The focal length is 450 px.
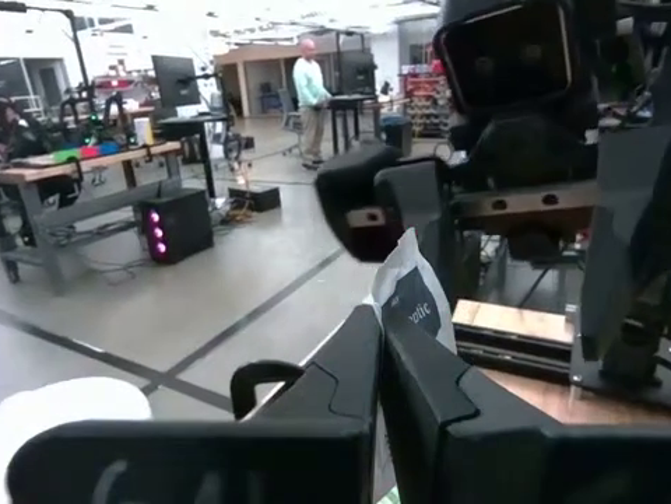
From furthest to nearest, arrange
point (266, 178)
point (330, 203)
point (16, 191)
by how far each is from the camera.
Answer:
point (266, 178), point (16, 191), point (330, 203)

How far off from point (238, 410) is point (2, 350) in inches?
100.17

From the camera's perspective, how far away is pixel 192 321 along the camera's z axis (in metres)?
2.634

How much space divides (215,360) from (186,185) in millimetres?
2330

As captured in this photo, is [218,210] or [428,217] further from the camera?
[218,210]

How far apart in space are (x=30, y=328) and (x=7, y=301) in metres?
0.567

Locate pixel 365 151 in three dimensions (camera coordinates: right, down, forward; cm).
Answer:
(1.4, -4.7, 21.2)

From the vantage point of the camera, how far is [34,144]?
10.555ft

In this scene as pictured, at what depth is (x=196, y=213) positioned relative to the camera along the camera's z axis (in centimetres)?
360.3

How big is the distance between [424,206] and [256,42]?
19.009 feet

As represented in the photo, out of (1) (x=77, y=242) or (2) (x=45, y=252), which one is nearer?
(2) (x=45, y=252)

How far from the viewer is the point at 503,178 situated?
0.621 feet

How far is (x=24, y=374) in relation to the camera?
7.353 ft

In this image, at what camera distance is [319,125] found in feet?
17.987

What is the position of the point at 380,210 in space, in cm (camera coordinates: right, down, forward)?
(2.2, -1.9, 21.4)

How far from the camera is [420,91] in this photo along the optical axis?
16.092 feet

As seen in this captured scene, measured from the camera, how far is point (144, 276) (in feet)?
10.905

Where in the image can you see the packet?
(407, 315)
